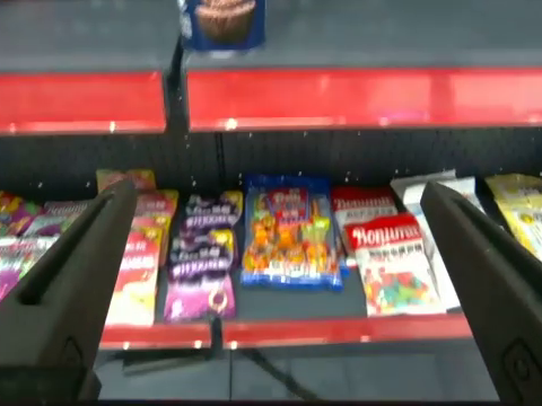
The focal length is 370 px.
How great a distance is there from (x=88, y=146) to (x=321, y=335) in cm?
52.5

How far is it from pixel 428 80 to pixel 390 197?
18.10 inches

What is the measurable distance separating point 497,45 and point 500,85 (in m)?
0.031

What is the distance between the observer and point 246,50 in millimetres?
268

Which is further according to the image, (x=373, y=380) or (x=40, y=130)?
(x=373, y=380)

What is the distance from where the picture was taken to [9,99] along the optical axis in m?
0.258

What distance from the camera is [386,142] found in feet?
2.343

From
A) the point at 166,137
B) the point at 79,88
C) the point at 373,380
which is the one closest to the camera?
the point at 79,88

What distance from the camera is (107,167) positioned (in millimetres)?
697

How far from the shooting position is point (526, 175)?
0.785 m

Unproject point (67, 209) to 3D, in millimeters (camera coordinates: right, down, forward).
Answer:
(-386, 12, 684)

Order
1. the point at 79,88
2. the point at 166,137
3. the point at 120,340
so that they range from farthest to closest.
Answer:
1. the point at 166,137
2. the point at 120,340
3. the point at 79,88

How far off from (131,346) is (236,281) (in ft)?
0.609

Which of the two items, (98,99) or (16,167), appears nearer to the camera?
(98,99)

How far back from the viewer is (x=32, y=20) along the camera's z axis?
0.314 m

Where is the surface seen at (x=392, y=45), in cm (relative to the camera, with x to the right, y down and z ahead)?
(9.0, -11.6, 27.9)

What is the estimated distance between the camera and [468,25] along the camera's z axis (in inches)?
12.63

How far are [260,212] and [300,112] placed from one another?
0.393m

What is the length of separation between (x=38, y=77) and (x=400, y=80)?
0.834 ft

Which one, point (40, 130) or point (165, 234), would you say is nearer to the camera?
point (40, 130)

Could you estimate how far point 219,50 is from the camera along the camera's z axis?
26.4 cm

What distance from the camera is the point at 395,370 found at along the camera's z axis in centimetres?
90.2

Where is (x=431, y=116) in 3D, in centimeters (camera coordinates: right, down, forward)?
(11.8, -6.3, 27.8)
